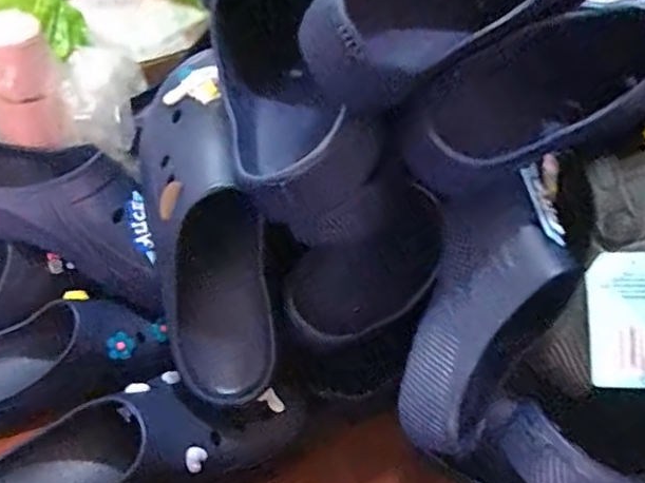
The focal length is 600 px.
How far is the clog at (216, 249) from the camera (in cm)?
48.1
